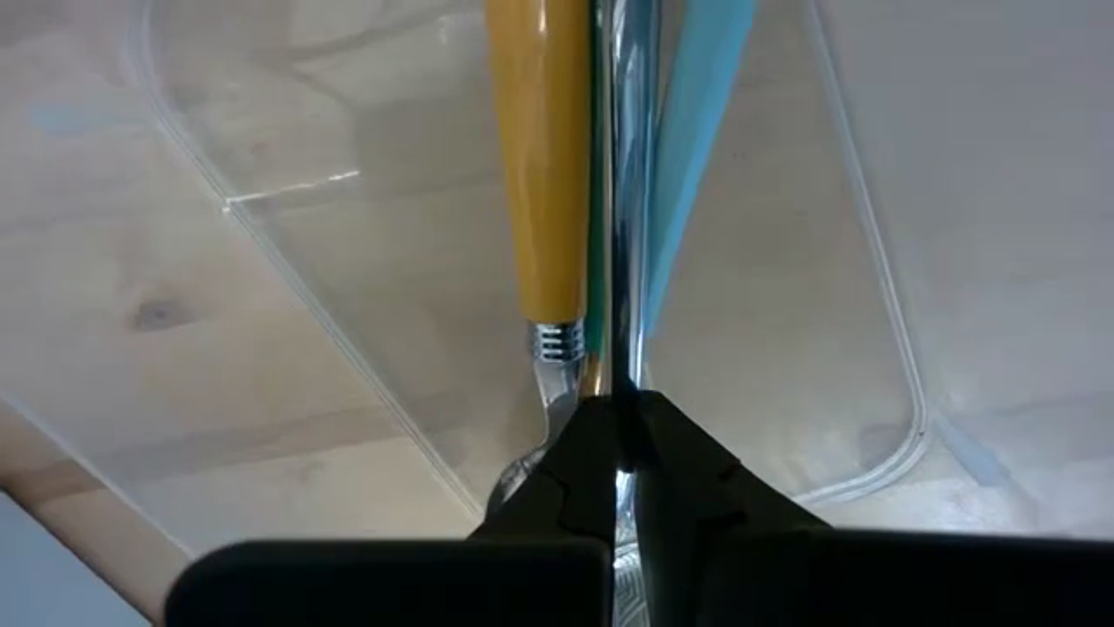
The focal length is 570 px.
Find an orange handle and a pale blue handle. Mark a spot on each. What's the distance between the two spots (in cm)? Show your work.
Orange handle: at (540, 28), depth ≈ 8.6 cm
Pale blue handle: at (686, 93), depth ≈ 10.1 cm
Offset across the image ≈ 2.6 cm
Depth offset = 10.1 - 8.6 = 1.5 cm
Total distance = sqrt(offset across the image^2 + depth offset^2) = sqrt(2.6^2 + 1.5^2) = 3.0 cm
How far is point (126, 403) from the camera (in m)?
0.148
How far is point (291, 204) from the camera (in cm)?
12.1
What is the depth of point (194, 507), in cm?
16.5
